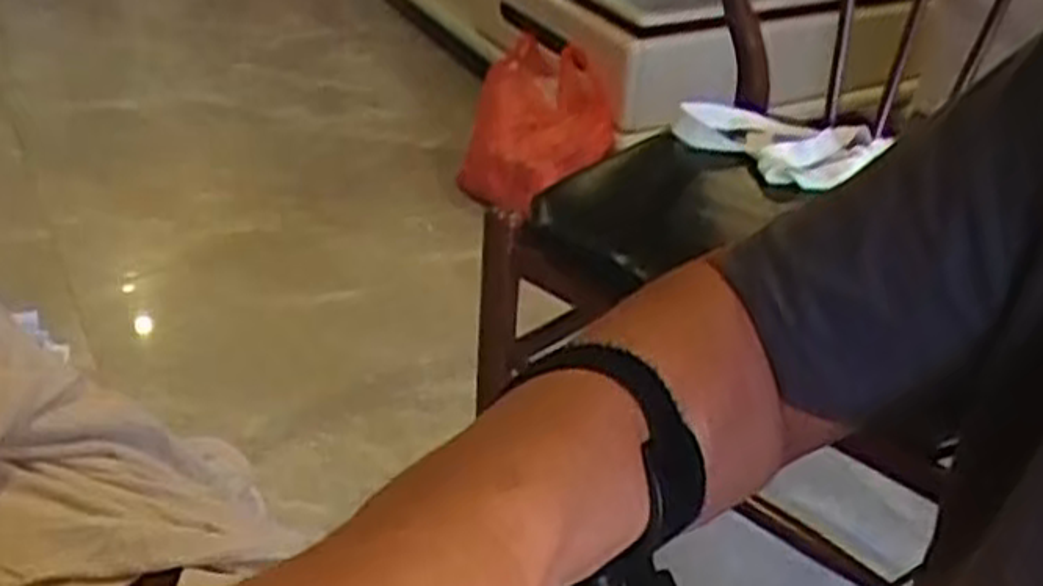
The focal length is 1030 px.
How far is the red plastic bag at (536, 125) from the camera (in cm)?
148.0
